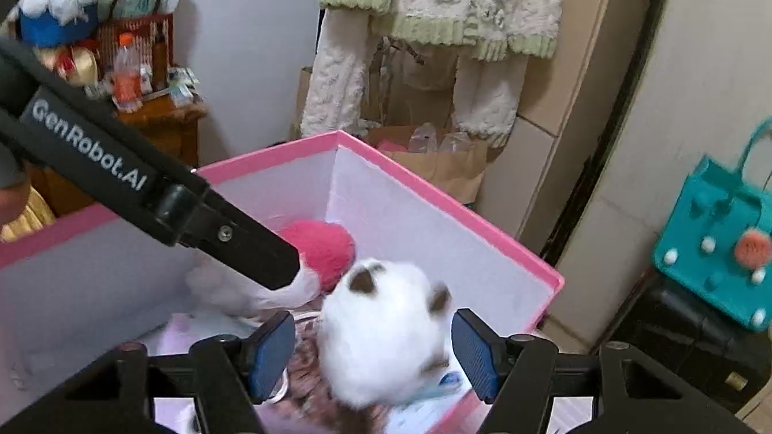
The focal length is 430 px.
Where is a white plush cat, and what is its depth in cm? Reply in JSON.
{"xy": [382, 348], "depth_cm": 22.8}
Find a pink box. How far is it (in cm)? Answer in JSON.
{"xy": [84, 285], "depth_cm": 23.1}
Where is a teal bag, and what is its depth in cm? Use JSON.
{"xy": [732, 243], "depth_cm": 55.7}
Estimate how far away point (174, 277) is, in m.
0.289
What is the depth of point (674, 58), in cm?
67.2
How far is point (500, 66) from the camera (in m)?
1.014
